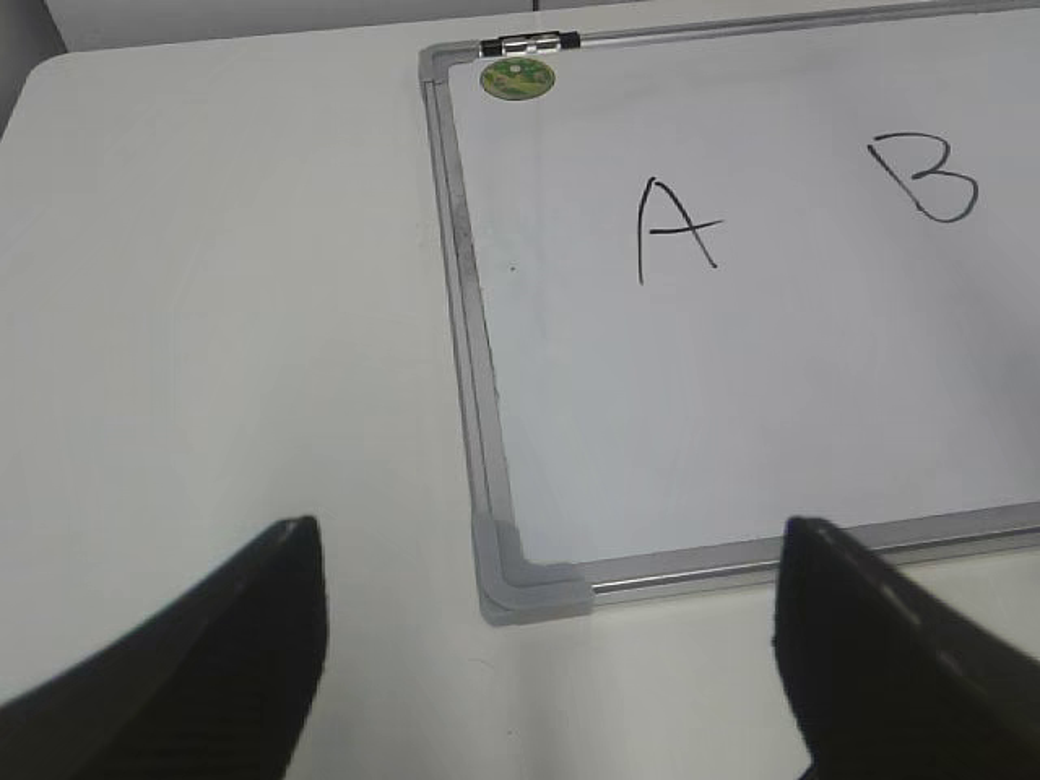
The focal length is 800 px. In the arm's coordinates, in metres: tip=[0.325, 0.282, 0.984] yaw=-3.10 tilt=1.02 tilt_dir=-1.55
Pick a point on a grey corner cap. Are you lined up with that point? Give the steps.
Grey corner cap: at (522, 592)
Where the gripper would land if lowered vertically: below the picture
Error right in the picture: about 0.003 m
Error up in the picture: about 0.089 m
Picture right, in the arm's axes = (cos(yaw), sin(yaw)) = (cos(-3.10), sin(-3.10)) = (-0.999, -0.042)
Picture up, in the arm's axes = (-sin(yaw), cos(yaw)) = (0.042, -0.999)
Move = error right * picture right + error up * picture up = 0.003 * (-0.999, -0.042) + 0.089 * (0.042, -0.999) = (0.001, -0.089) m
New position = tip + move = (0.325, 0.282) + (0.001, -0.089) = (0.326, 0.193) m
Distance to move = sqrt(0.001^2 + (-0.089)^2) = 0.089 m
Lined up (within 0.02 m)? 0.089 >= 0.02, so no
